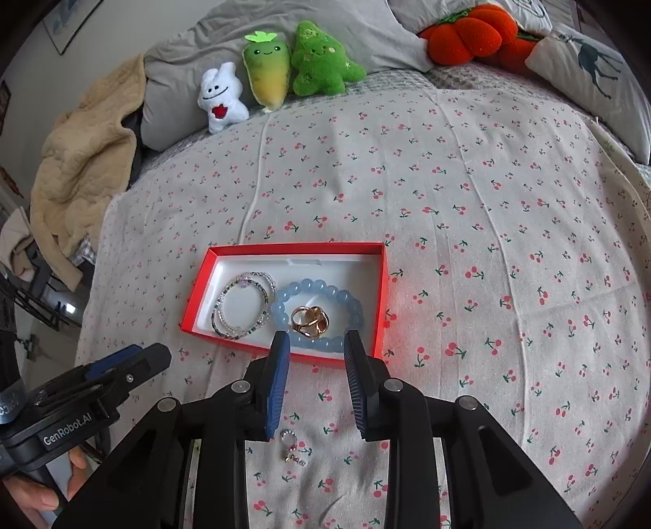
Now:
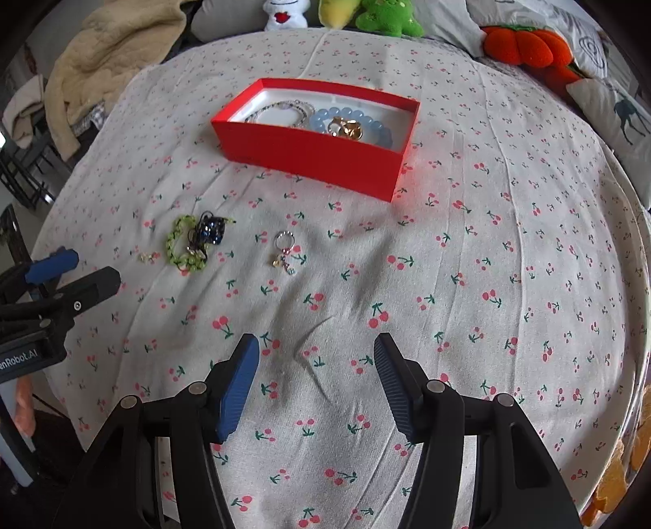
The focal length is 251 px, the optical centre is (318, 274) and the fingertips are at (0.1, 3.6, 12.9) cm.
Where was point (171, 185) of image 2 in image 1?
[175, 379]
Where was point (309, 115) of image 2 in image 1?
[269, 299]
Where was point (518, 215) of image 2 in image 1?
[521, 323]
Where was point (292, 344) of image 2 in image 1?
[316, 517]
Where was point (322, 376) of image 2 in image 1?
out of view
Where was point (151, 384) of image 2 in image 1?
out of view
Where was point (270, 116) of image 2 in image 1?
[233, 304]
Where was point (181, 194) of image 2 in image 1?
[187, 391]
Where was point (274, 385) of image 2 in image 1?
out of view
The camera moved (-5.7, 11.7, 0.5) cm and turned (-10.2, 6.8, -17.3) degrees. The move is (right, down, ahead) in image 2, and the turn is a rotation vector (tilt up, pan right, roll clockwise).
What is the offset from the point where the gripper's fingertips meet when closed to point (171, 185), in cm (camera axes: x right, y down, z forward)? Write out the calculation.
In image 1: (175, 379)
Lens distortion: too large to triangulate
Estimated depth ≈ 22.3 cm
Right of the camera ≈ -15.8 cm
Down from the camera ≈ -9.6 cm
Offset = (right, down, depth) - fingertips = (-15.8, -9.6, 22.3) - (0.1, 3.6, 12.9) = (-15.9, -13.2, 9.4) cm
Between the fingers? no
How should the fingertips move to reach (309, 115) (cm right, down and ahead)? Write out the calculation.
In image 1: (269, 299)
Lens distortion: too large to triangulate
Estimated depth ≈ 20.9 cm
Right of the camera ≈ -0.9 cm
Down from the camera ≈ -15.6 cm
Offset = (right, down, depth) - fingertips = (-0.9, -15.6, 20.9) - (0.1, 3.6, 12.9) = (-1.0, -19.2, 8.0) cm
Between the fingers? no
